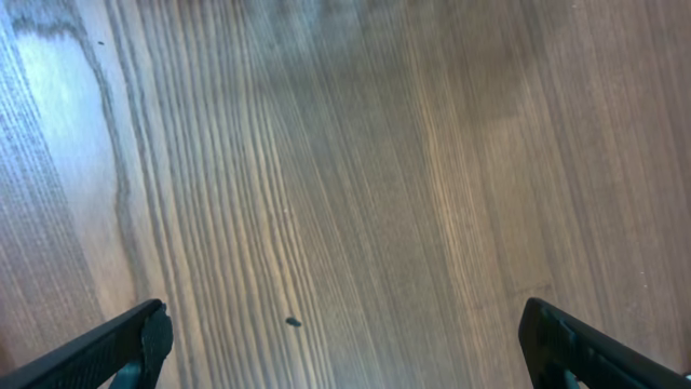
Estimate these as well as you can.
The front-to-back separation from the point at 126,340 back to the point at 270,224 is 7.7 inches.
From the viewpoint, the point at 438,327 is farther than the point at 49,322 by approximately 2.7 inches.
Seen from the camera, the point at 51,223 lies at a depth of 9.5 inches.
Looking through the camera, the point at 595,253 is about 13.7 inches away.
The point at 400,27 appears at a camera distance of 11.6 inches.
